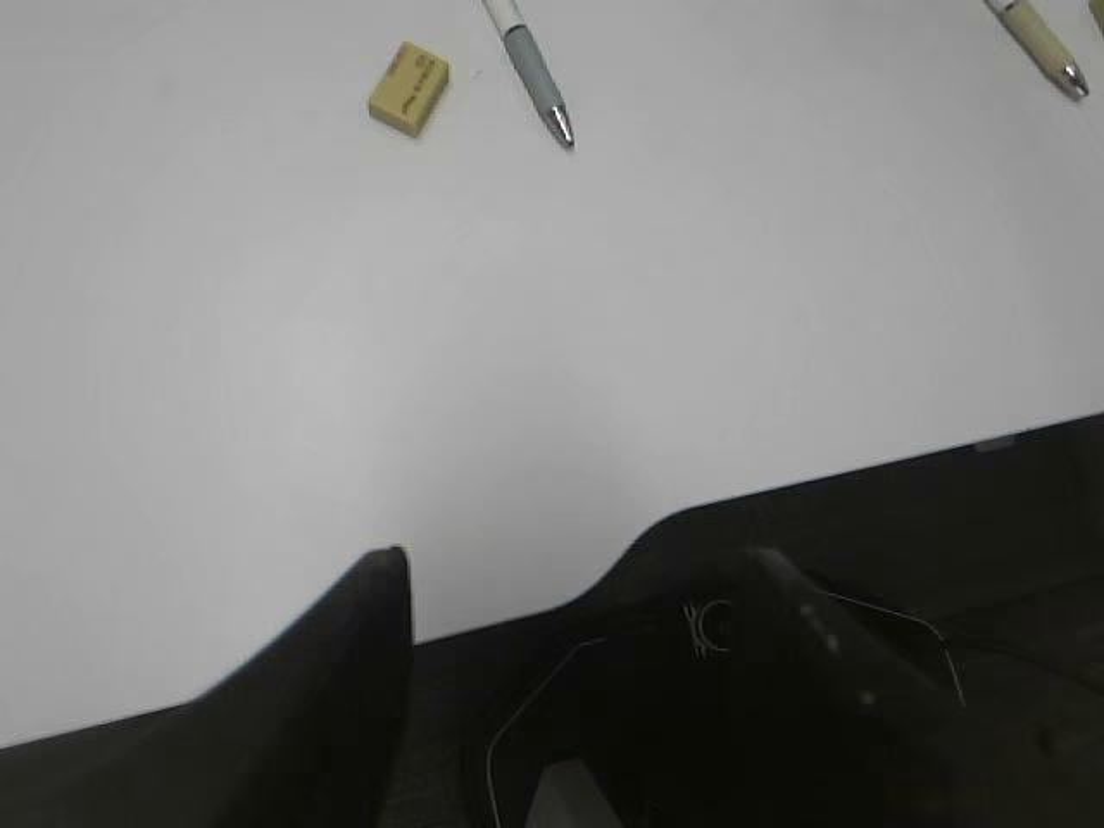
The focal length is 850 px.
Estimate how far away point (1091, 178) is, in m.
0.387
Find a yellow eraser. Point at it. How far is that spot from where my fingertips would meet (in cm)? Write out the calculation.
Where the fingertips would meet: at (571, 632), depth ~ 12.0 cm
Yellow eraser: at (404, 99), depth ~ 34.1 cm
Ahead = object depth - fingertip depth = 34.1 - 12.0 = 22.1 cm
Right of the fingertips ~ -6.2 cm
Down from the fingertips ~ -14.8 cm
Straight-line distance = sqrt(ahead**2 + right**2 + down**2) = sqrt(22.1**2 + (-6.2)**2 + (-14.8)**2) = 27.3 cm
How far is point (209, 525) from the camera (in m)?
0.306
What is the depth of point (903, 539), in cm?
118.0
